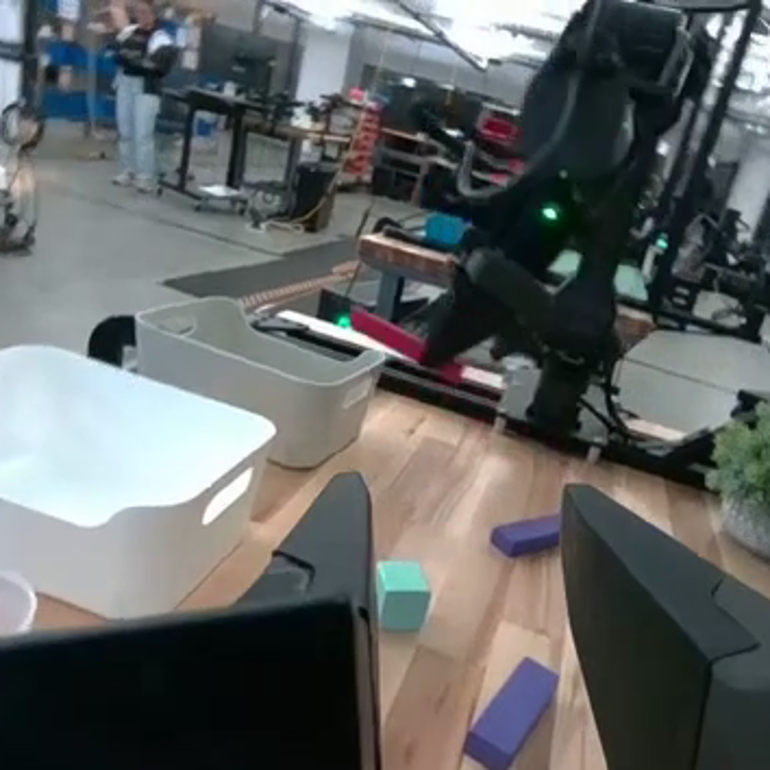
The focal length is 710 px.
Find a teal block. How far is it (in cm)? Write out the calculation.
Position in the image: (403, 588)
Edges: (403, 562), (403, 629)
Span in the image = 629 - 562 = 67 px
Real span ≈ 4.1 cm
Depth = focal length × real span / span in the image = 710 × 4.1 / 67 = 43.4 cm
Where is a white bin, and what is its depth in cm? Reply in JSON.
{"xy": [70, 470], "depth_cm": 49.7}
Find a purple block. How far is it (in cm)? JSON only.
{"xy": [505, 725], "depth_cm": 36.6}
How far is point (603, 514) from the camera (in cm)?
9.3
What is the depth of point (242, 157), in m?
4.950
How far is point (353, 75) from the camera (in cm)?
439.5
